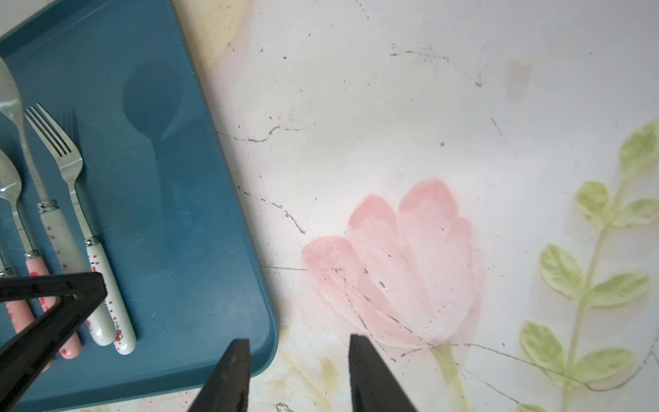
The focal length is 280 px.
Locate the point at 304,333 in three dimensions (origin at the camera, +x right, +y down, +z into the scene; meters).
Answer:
(-0.019, 0.083, 0.201)

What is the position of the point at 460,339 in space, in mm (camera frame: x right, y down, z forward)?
(80, 77, 189)

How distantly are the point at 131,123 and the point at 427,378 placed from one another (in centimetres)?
25.8

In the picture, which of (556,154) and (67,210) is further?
(67,210)

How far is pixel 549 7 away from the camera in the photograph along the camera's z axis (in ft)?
0.510

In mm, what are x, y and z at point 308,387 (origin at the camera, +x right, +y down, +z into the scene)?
(-17, 122, 209)

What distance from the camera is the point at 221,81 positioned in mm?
176

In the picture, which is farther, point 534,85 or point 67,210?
point 67,210

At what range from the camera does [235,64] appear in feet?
0.569

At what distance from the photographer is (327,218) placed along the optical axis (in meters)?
0.184

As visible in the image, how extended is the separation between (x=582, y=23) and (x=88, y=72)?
0.987 ft

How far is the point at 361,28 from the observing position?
0.164 m

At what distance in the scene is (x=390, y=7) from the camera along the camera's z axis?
0.161m

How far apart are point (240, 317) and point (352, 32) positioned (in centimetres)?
19.0

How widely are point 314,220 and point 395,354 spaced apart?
98 millimetres

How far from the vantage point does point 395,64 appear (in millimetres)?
166

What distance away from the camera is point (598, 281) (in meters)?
0.175

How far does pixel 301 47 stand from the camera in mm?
168

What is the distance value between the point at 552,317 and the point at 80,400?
1.188 feet

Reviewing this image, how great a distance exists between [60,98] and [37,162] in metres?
0.054
